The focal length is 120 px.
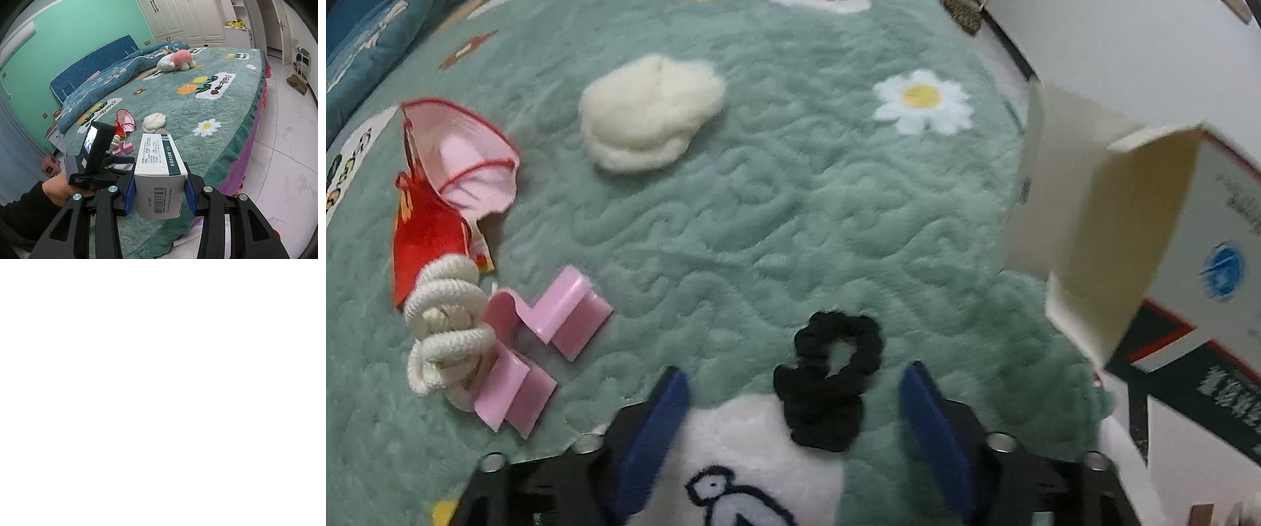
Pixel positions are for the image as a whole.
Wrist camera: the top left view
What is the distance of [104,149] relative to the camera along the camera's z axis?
0.18 m

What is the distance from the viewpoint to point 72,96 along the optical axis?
121.0 cm

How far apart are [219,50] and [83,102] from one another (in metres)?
1.26

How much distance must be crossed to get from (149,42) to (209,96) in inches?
105.31

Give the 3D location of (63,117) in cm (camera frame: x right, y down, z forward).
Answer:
(-76.7, -14.2, 75.6)

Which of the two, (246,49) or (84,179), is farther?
(246,49)

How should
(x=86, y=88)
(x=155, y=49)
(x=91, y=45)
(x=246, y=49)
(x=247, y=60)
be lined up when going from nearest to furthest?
1. (x=247, y=60)
2. (x=246, y=49)
3. (x=86, y=88)
4. (x=155, y=49)
5. (x=91, y=45)

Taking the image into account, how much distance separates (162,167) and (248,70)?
0.68 meters

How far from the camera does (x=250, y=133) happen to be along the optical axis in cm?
26.0

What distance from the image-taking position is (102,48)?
160.9cm

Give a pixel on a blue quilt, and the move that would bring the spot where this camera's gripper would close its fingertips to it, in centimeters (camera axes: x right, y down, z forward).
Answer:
[123,73], offset (-29.4, -54.7, 77.3)

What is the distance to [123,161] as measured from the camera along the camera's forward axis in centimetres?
29.5

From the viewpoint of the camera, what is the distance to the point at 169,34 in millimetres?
1913

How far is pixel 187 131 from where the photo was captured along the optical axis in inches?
12.57

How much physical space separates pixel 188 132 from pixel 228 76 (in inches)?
14.72

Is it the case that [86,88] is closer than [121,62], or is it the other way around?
[86,88]

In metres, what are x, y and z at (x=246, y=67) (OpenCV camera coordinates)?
(0.477, -0.365, 0.460)

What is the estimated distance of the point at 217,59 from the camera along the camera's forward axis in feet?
2.14
